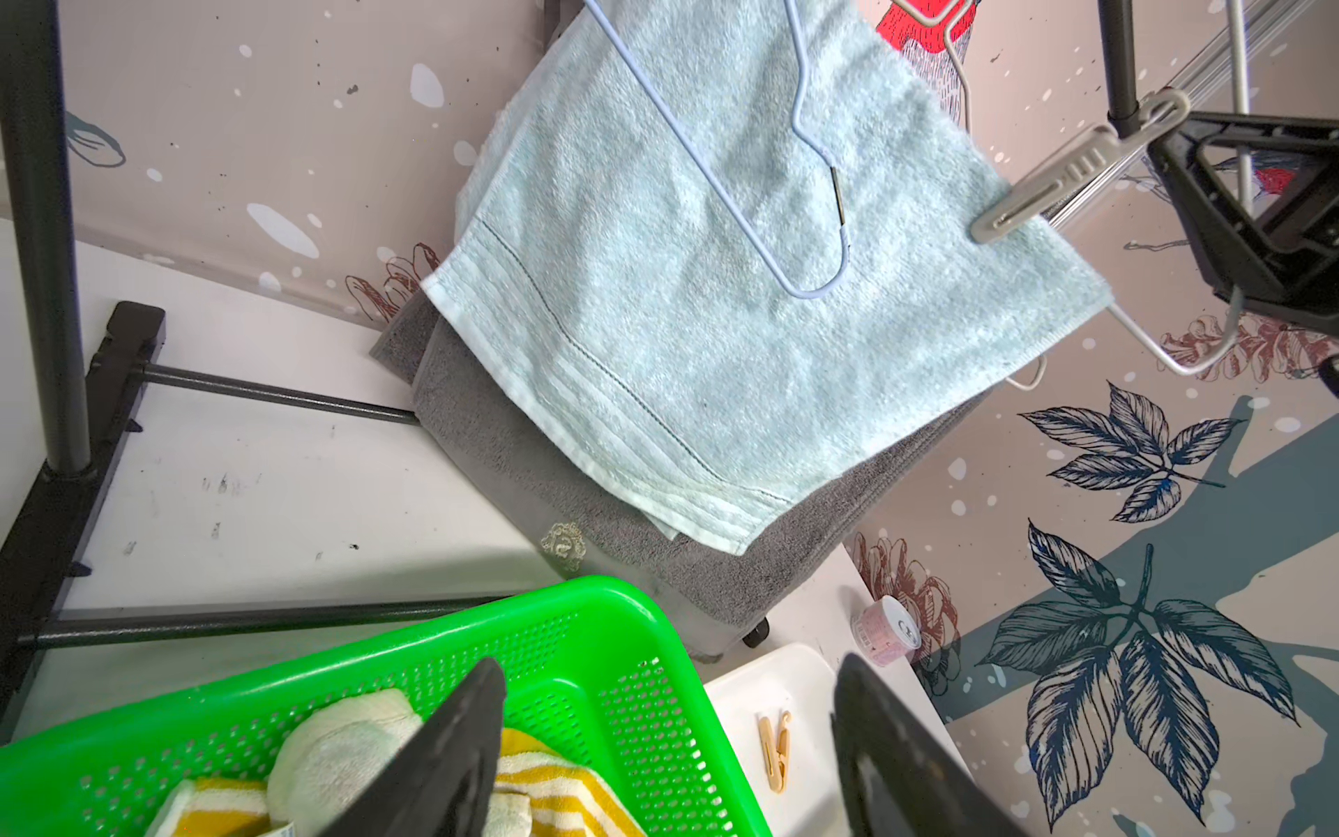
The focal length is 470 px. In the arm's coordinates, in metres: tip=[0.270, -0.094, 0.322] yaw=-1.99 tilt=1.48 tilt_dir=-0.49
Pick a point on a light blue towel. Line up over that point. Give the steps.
Light blue towel: at (713, 393)
Spot straight below the gripper: below the picture
Error right in the picture ≈ 0.070 m
Error up in the picture ≈ 0.225 m
Picture right, in the arm's axes = (cos(yaw), sin(yaw)) = (cos(-1.99), sin(-1.99)) = (-0.407, -0.913)
Picture up, in the arm's axes = (-sin(yaw), cos(yaw)) = (0.913, -0.407)
Move = error right × picture right + error up × picture up = 0.070 × (-0.407, -0.913) + 0.225 × (0.913, -0.407) = (0.177, -0.155) m
New position = tip + move = (0.270, -0.094) + (0.177, -0.155) = (0.447, -0.249) m
Length of the move = √(0.177² + (-0.155)²) = 0.235 m
Lined up to begin with (within 0.02 m)? 0.235 ≥ 0.02, so no
